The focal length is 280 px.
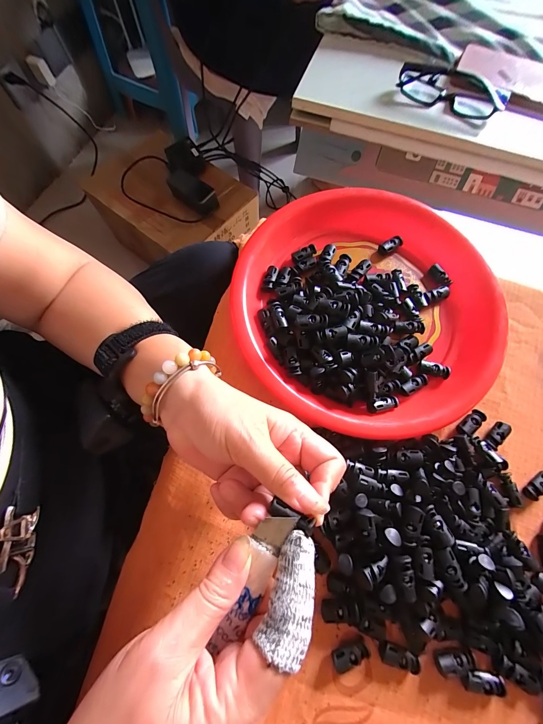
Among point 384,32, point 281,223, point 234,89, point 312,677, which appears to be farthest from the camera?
point 234,89

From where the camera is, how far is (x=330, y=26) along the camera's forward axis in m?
0.42

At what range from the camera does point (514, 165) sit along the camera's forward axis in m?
0.37

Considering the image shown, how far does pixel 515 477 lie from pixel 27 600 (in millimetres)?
438

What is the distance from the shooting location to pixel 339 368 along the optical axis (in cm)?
24.5

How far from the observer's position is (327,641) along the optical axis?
0.21 metres

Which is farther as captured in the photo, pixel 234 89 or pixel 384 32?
pixel 234 89

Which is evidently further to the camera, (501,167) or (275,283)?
(501,167)

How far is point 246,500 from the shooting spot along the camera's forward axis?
0.562 ft

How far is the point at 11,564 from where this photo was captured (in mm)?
193

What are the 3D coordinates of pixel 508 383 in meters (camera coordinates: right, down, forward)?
(0.232, 0.021, 0.277)

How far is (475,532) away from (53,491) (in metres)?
0.39

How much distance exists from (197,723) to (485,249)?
658 mm

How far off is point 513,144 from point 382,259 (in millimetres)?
306

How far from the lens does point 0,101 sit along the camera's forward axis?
0.77 metres

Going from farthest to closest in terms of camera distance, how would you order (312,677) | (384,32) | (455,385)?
(384,32) → (455,385) → (312,677)

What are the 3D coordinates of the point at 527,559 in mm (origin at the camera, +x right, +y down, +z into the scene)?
(201, 155, 222)

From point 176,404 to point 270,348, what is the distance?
4.13 inches

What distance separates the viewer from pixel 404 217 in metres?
0.31

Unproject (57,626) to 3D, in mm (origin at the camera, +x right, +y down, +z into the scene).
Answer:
(-181, 223, 238)

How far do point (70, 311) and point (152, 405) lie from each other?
0.387 feet

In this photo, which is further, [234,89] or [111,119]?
[111,119]

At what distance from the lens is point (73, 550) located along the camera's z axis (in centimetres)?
27.4
